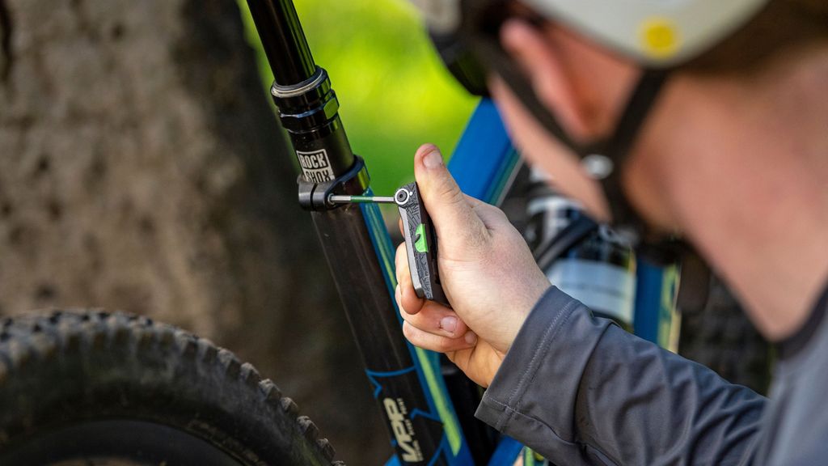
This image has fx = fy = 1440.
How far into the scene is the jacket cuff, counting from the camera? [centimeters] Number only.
96.4
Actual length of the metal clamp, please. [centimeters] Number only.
5.1
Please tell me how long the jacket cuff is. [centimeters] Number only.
10.1
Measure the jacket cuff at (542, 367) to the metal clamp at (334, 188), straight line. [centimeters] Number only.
18.8
